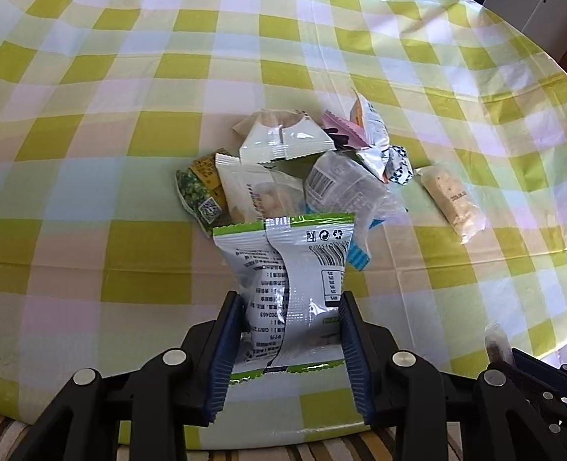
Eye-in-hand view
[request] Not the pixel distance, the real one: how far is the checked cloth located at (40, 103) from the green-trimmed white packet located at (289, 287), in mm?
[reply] 310 mm
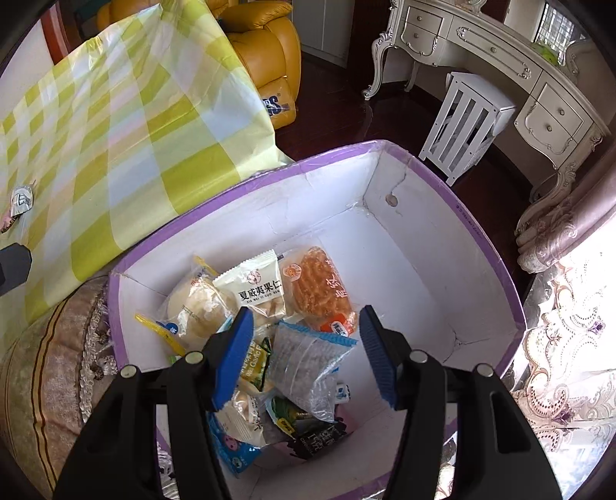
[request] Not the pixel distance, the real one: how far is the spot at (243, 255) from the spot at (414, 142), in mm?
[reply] 1220 mm
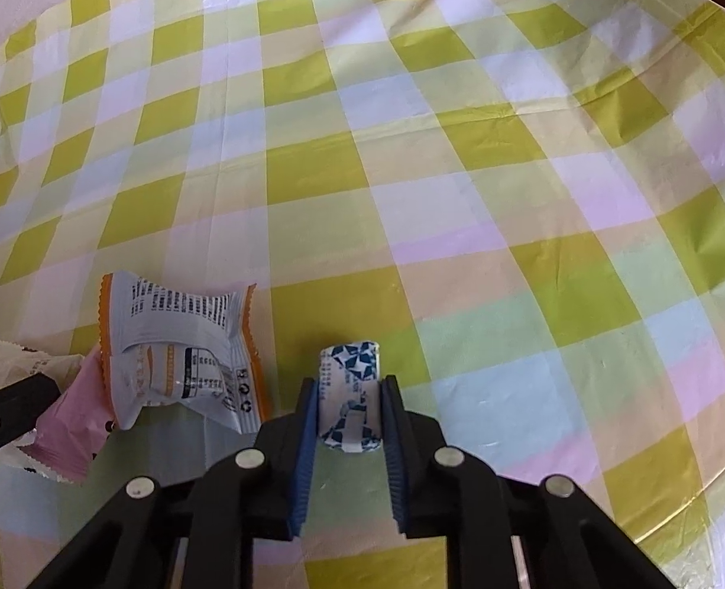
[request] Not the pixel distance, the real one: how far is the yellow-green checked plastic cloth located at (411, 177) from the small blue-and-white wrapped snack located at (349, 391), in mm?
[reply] 130 mm
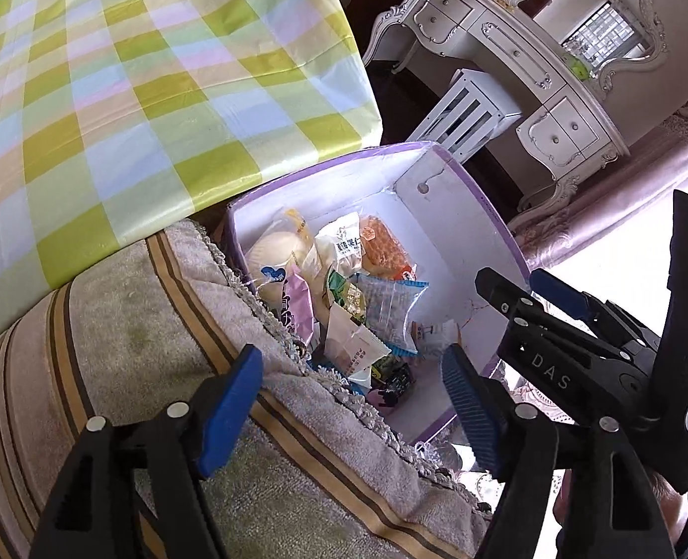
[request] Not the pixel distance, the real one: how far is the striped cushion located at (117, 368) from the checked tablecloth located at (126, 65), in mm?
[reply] 289 mm
